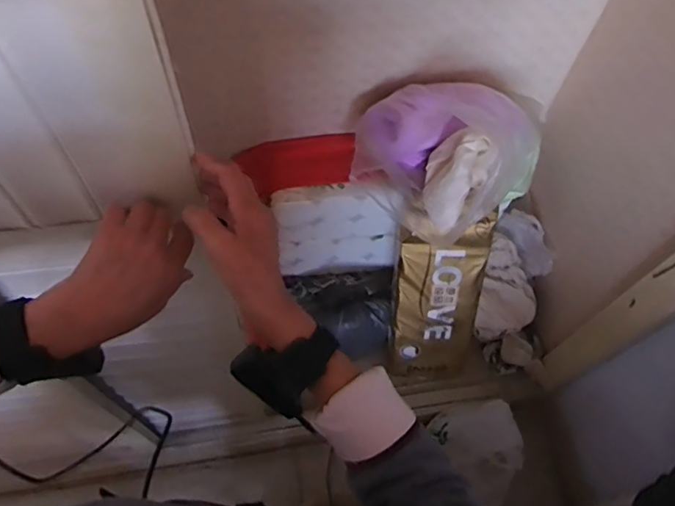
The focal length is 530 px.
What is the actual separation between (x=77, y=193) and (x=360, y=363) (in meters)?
1.146

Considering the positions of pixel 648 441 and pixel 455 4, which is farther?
pixel 648 441

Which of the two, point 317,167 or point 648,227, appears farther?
point 317,167

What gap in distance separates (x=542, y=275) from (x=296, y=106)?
0.782 m

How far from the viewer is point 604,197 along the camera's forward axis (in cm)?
116.8

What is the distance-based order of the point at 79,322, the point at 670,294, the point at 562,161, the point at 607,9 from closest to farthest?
1. the point at 79,322
2. the point at 670,294
3. the point at 607,9
4. the point at 562,161

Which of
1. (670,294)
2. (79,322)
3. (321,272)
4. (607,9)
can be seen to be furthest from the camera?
(321,272)

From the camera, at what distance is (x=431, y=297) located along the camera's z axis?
4.187 feet

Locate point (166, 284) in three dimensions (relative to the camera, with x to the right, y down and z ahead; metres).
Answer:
(-0.146, 0.027, 0.452)

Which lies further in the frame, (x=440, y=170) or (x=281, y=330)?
(x=440, y=170)

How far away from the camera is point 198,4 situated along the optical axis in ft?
2.903

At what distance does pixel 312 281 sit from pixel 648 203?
0.802 metres

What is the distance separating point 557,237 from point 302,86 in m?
0.749

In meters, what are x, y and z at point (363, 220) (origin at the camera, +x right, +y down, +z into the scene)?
(0.063, -0.077, 1.256)

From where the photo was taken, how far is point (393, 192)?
112.5 centimetres

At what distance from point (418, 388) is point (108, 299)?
46.84 inches

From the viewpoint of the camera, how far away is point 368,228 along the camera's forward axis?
1.293m

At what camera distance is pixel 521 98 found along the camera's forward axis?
1231 mm

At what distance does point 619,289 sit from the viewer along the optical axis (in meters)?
1.122

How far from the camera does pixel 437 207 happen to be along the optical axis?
1019mm

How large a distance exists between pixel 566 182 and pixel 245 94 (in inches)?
31.17

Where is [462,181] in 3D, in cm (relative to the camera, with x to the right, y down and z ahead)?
(23.0, -13.2, 96.8)

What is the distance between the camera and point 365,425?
410 millimetres
